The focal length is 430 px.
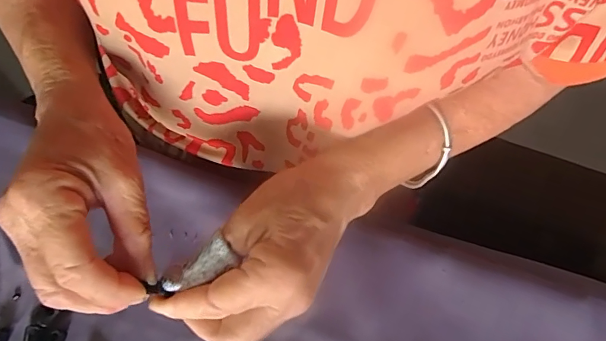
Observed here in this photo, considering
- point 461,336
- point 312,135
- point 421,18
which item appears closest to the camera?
point 421,18

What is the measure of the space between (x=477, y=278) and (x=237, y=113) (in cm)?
20.1

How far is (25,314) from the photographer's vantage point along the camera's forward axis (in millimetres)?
273

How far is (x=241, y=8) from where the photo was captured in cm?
20.3

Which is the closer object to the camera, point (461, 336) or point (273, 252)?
point (273, 252)

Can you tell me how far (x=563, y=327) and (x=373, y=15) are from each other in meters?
0.253

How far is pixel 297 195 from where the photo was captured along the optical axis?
0.763 feet

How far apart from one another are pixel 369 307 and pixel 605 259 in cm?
54.6

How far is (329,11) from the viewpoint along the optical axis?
19.9cm

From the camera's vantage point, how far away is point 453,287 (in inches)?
12.29

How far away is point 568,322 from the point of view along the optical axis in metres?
0.313

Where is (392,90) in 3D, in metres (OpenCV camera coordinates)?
(0.043, -0.040, 0.222)

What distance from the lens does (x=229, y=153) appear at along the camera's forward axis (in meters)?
0.324

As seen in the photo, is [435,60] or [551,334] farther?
[551,334]

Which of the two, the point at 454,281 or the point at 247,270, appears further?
the point at 454,281

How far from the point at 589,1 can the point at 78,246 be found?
25.2cm

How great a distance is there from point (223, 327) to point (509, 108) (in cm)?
21.7

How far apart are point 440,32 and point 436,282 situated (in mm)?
183

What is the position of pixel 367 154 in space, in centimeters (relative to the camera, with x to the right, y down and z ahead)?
(3.6, -0.9, 25.2)

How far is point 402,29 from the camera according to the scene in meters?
0.199

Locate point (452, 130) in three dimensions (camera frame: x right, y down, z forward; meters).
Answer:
(0.089, -0.024, 0.275)

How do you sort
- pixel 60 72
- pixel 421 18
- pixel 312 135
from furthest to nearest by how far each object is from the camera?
1. pixel 312 135
2. pixel 60 72
3. pixel 421 18

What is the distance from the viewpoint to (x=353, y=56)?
21.2 centimetres
